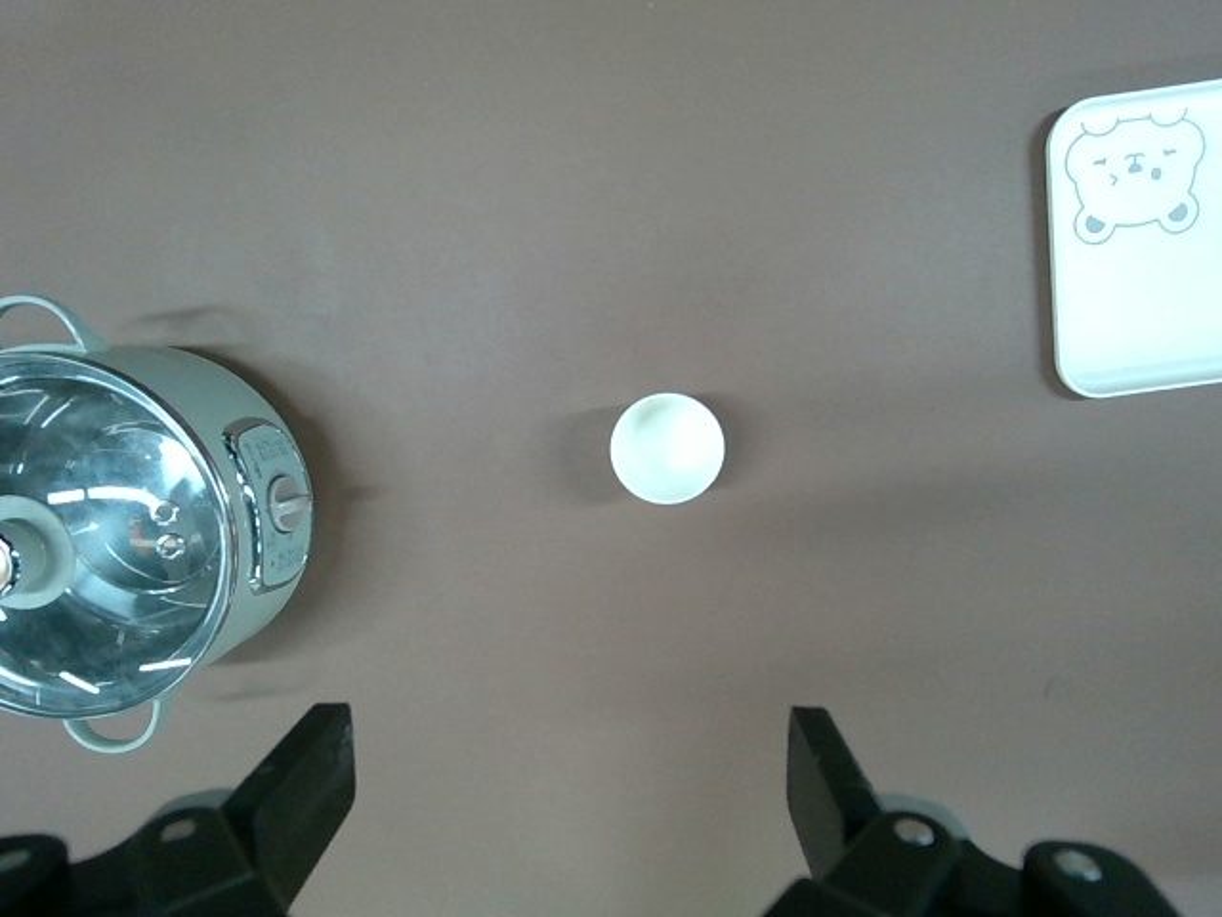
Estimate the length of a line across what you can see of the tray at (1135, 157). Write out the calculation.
Actual size ≈ 22.2 cm
Opposite edges: (1134, 92), (1134, 392)
Size in the image = 392 − 92 = 300 px
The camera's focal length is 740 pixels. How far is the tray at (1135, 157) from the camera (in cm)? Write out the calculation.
Depth = focal length × actual size ÷ size in the image = 740 × 22.2 ÷ 300 = 54.8 cm
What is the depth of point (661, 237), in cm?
56.8
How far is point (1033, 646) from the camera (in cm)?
60.9
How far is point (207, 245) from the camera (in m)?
0.574
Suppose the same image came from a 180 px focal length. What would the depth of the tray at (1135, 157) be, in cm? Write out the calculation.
Depth = focal length × actual size ÷ size in the image = 180 × 22.2 ÷ 300 = 13.3 cm
